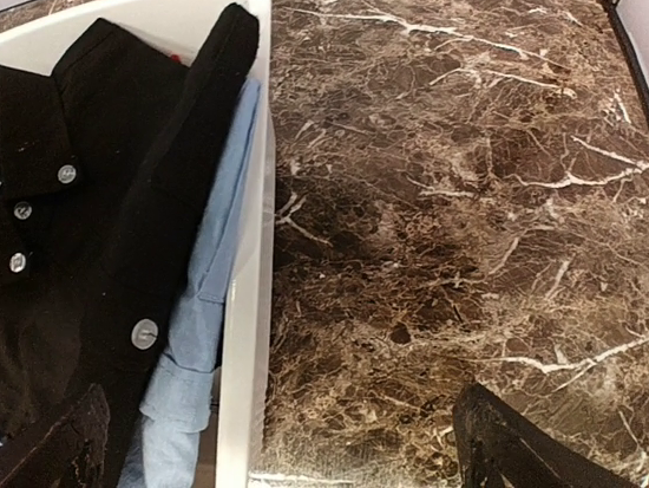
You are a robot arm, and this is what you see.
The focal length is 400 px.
### If the camera had to face away from the light blue shirt at [163, 455], which way would it rotate, left or right?
right

### Where should a text box go to avoid covering the light blue shirt at [163, 455], right or left?
right

### If a marble started at the button at [144, 331] and rolled straight toward the right edge of the photo, would it cross the photo's centre line?
yes

